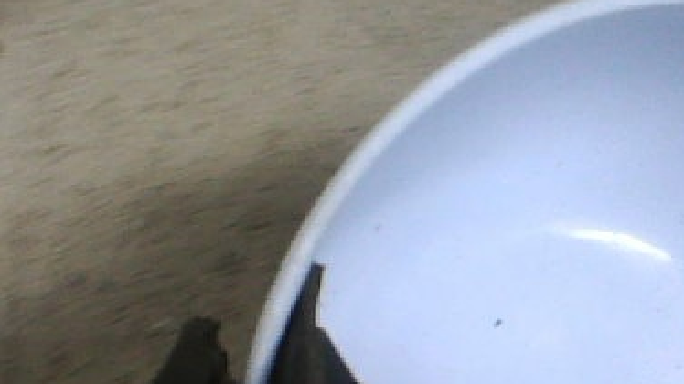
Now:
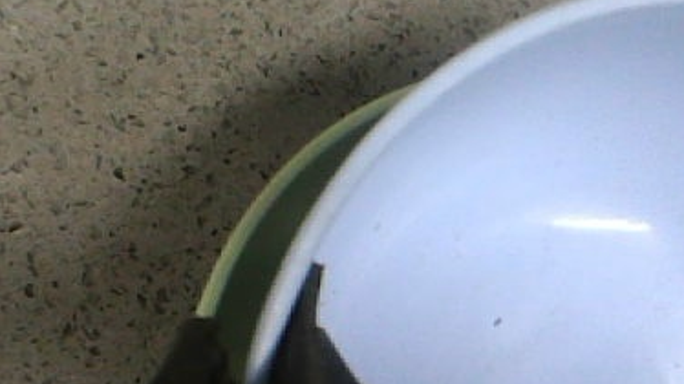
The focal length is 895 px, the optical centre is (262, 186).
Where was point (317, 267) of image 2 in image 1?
moved
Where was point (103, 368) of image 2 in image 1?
hidden
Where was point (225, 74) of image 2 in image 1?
hidden
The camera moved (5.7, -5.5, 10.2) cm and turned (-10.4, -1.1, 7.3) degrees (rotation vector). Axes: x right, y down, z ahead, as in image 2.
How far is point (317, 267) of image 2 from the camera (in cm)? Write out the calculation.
Match in image 1: it moved, so can't triangulate
Depth ≈ 12.1 cm
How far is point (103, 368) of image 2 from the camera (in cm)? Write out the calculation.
Match in image 1: hidden, so can't triangulate
Depth ≈ 19.7 cm
